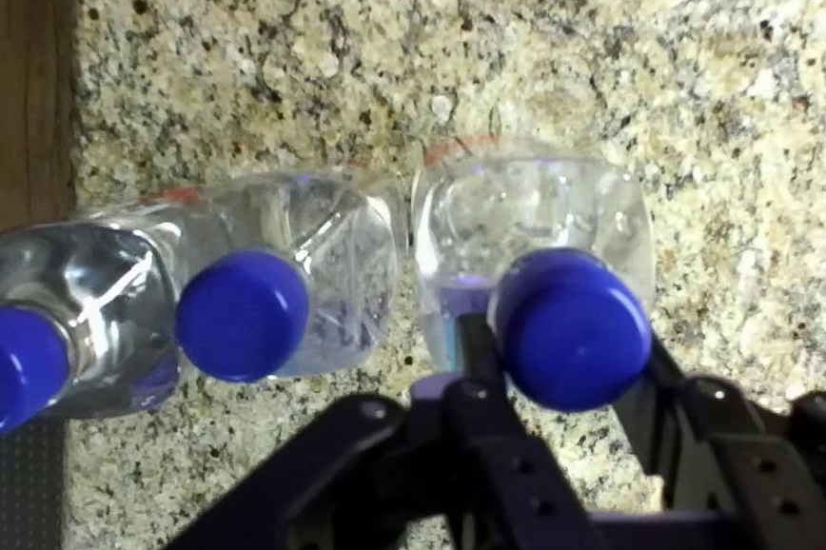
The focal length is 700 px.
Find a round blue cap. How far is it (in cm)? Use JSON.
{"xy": [242, 307], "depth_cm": 16.3}
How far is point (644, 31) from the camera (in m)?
0.318
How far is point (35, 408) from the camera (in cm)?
18.1
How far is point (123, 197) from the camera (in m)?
0.339
